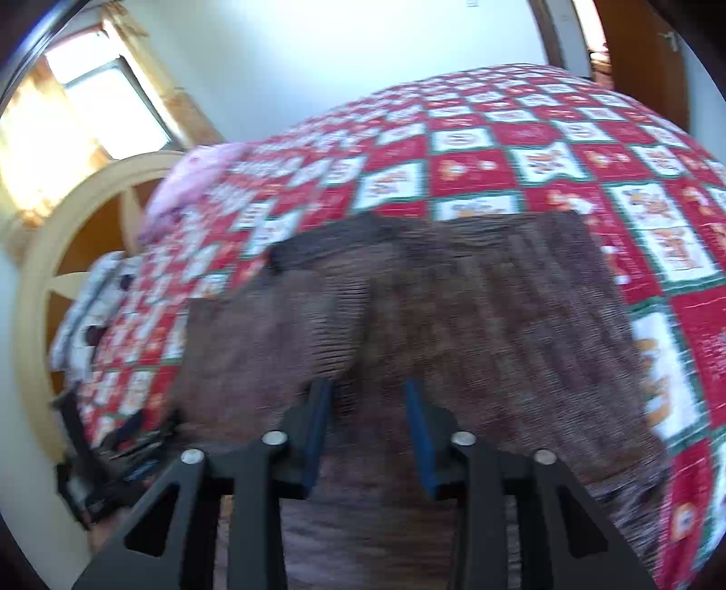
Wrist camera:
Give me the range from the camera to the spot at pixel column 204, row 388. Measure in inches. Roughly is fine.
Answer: 9 inches
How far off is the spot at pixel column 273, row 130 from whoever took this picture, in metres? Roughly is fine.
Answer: 1.78 metres
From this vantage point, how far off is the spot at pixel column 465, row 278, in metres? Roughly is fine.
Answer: 0.18 metres
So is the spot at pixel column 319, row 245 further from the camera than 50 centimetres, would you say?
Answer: no
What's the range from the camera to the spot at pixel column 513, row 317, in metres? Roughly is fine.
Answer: 0.15 metres
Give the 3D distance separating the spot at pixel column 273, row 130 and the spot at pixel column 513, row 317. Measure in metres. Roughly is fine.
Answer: 2.33 metres
